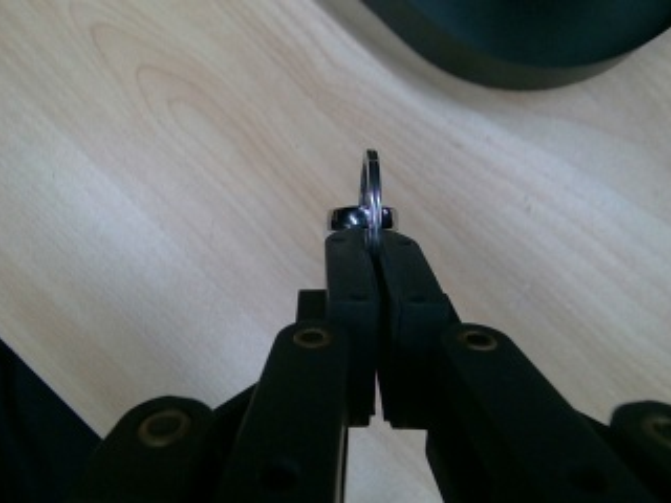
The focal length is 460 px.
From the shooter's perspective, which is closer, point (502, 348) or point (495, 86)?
point (502, 348)

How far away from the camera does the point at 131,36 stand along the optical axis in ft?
0.685

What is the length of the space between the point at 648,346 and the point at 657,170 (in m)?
0.078

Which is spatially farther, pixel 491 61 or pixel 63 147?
pixel 63 147

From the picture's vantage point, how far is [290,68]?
20.6 centimetres

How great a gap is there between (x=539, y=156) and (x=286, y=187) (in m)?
0.114

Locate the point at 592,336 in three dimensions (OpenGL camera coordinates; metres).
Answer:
(0.115, -0.038, -0.204)

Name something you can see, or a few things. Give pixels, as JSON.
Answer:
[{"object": "shiny key ring", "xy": [370, 200]}]

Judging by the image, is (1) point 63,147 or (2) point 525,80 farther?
(1) point 63,147

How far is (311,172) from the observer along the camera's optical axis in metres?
0.207

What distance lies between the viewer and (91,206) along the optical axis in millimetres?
211

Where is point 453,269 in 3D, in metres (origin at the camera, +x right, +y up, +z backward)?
(0.053, -0.008, -0.205)

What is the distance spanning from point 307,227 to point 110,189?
3.69 inches

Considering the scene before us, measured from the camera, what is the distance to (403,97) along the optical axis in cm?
20.4

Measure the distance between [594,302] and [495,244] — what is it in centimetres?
5.1

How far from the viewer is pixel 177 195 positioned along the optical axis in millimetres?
209

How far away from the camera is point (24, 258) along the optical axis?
0.696ft

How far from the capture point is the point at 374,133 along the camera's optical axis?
205 mm
